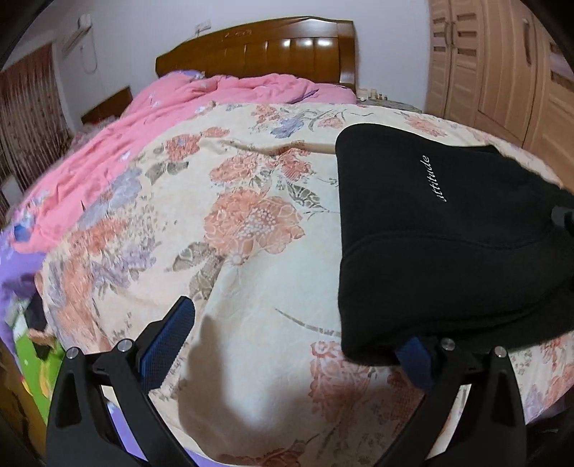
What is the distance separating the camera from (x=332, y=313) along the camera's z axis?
0.387 feet

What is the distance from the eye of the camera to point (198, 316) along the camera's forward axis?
0.384 ft

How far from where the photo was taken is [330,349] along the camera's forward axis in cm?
10.4

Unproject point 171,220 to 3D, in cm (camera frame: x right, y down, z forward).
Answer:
(-10.2, -1.4, 17.7)

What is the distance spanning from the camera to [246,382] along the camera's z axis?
3.63 inches

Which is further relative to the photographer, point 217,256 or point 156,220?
point 156,220

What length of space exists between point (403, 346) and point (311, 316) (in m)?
0.06

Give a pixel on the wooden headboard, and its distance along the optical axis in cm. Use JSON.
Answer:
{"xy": [258, 50], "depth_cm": 117.5}

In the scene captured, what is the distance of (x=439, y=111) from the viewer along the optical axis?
3.401 ft

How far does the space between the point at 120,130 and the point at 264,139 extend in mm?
888

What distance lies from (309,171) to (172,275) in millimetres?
156

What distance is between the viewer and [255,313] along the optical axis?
0.12 metres

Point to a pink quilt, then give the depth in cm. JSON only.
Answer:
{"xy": [108, 172], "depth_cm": 38.5}

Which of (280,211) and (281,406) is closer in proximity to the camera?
(281,406)

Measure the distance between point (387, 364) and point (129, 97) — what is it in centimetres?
286.1

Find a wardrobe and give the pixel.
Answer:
[502, 72]

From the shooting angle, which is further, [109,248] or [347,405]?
[109,248]

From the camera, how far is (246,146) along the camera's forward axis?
10.28 inches

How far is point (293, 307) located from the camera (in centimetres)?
12.2

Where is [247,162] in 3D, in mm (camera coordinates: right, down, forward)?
(-44, -84, 240)

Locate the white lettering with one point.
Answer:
[434, 180]

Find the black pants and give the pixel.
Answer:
(448,230)
